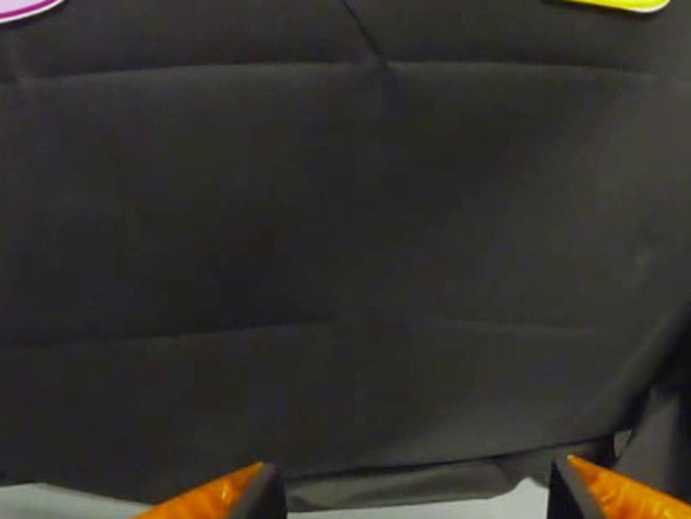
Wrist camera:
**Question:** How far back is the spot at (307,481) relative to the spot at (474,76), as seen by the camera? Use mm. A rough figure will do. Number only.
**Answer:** 261

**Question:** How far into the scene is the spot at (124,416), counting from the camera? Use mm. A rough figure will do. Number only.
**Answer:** 718

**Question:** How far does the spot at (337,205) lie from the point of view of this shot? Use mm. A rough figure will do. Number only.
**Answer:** 571

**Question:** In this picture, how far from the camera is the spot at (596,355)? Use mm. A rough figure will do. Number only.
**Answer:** 774

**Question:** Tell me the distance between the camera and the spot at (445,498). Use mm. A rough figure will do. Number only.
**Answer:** 716

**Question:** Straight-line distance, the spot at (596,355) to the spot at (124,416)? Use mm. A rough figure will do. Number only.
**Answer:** 716

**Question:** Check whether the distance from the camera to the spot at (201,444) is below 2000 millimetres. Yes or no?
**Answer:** yes

